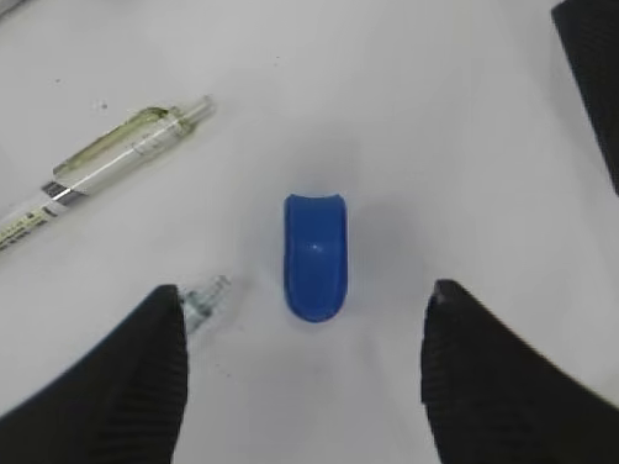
<question>Width of the sharpener please. [millimetres]</question>
<answer>It measures about 19mm.</answer>
<question>how long is the sharpener
[millimetres]</question>
<answer>Estimated 39mm.</answer>
